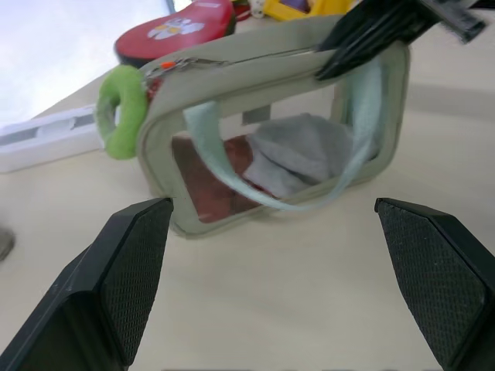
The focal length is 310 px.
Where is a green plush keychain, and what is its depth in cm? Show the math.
Location: (121, 89)
Endpoints: (111, 156), (130, 67)
Size in the image = sqrt((130 - 111)**2 + (156 - 67)**2) = 91 px
Actual size ~ 7.1 cm
Depth = focal length * actual size / size in the image = 310 * 7.1 / 91 = 24.2 cm
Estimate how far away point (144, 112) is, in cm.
23.1
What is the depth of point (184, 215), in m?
0.28
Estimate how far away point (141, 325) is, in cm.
7.4
